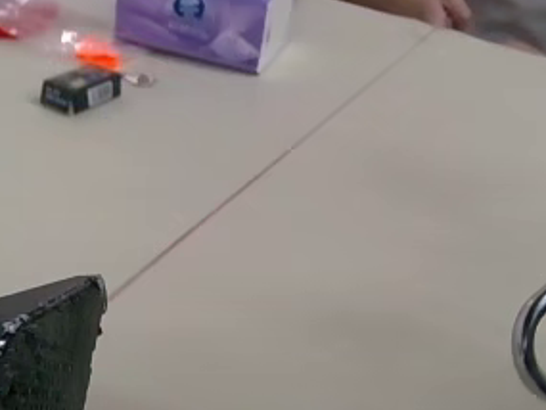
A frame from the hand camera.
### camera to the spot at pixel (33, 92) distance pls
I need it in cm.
50.3

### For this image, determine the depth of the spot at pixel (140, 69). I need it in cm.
55.3

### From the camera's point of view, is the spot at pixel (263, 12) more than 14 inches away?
yes

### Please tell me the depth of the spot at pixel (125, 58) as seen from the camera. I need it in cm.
56.4

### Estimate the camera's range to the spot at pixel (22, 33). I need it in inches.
22.6

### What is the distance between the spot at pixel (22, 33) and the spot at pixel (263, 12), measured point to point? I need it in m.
0.183

